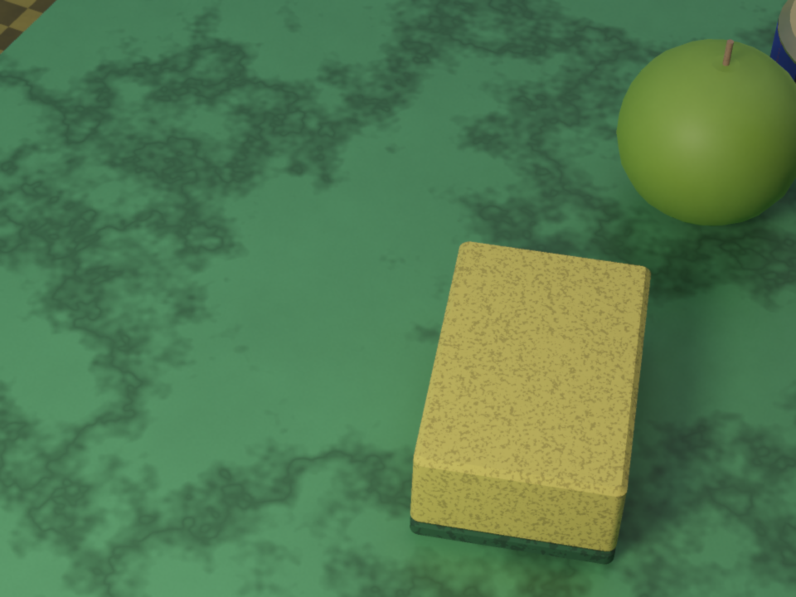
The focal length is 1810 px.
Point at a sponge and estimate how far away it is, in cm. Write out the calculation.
Position in the image: (532, 404)
Opposite edges: (428, 387), (634, 416)
Span in pixels = sqrt((634 - 428)**2 + (416 - 387)**2) = 208 px
Real span ~ 6.6 cm
Distance from the camera = focal length * real span / span in pixels = 1810 * 6.6 / 208 = 57.4 cm
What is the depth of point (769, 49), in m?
0.772
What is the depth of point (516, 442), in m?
0.566
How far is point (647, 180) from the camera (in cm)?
66.7
